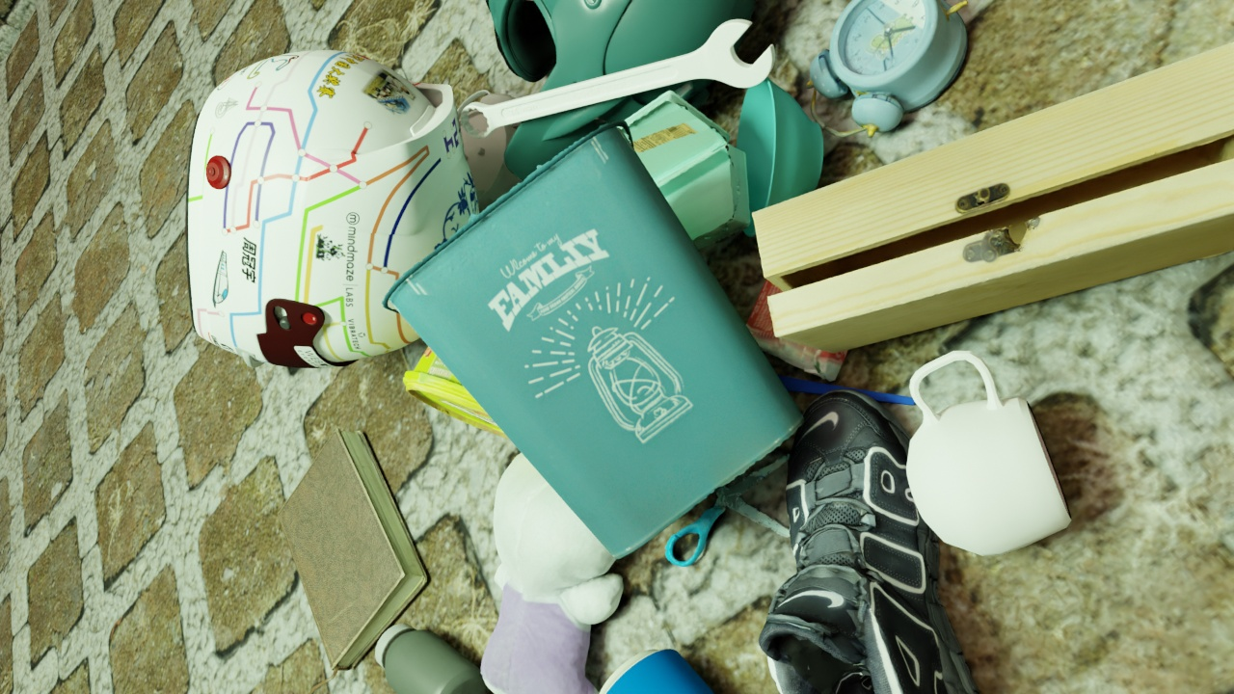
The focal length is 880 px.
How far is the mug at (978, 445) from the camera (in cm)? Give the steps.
Endpoints: (934, 358), (1009, 552)
Physical size ≈ 12.2 cm
Apparent size = sqrt((1009 - 934)^2 + (552 - 358)^2) = 208 px
Distance from the camera = focal length * physical size / apparent size = 880 * 12.2 / 208 = 51.6 cm
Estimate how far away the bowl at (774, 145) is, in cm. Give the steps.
Endpoints: (767, 79), (767, 206)
Physical size ≈ 9.6 cm
Apparent size = 206 - 79 = 127 px
Distance from the camera = focal length * physical size / apparent size = 880 * 9.6 / 127 = 66.5 cm
